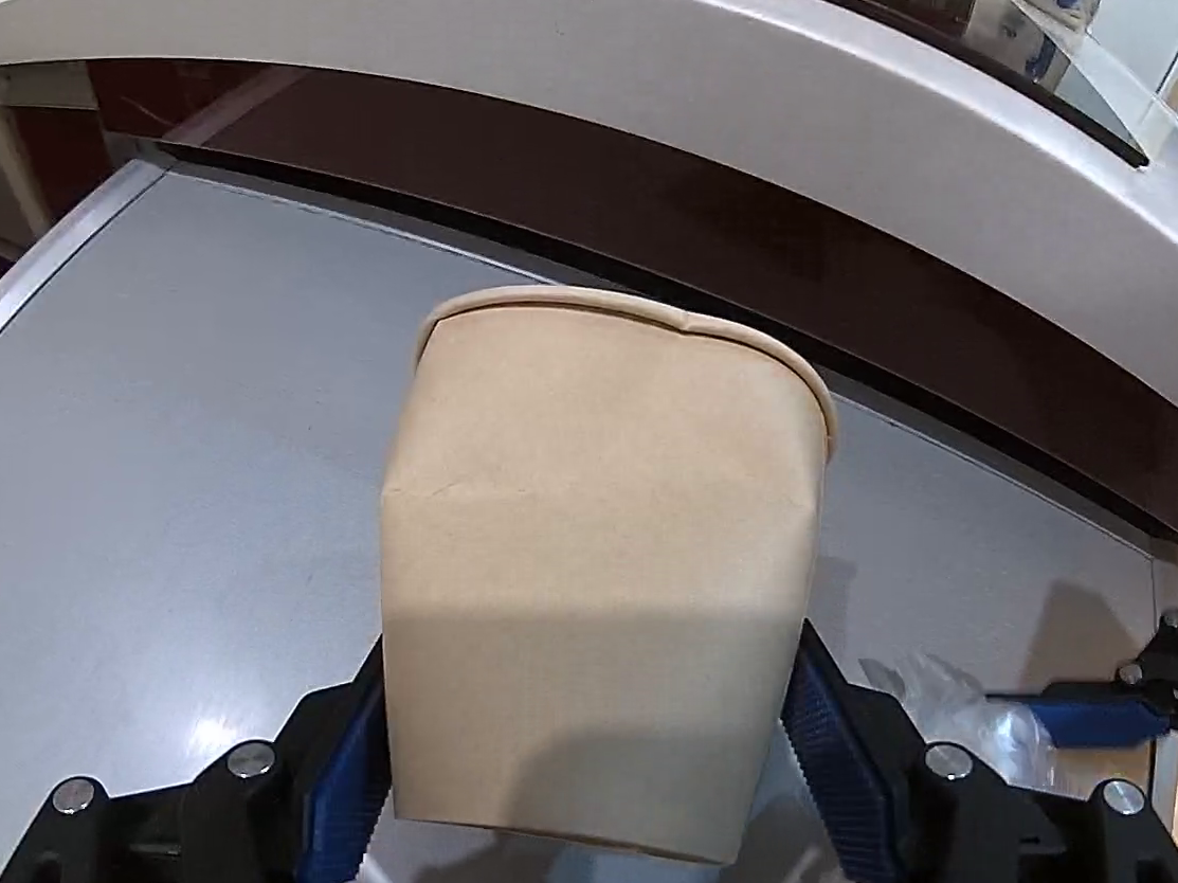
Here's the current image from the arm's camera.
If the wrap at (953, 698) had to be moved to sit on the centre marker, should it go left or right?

Left

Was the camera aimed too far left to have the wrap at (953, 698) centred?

Yes

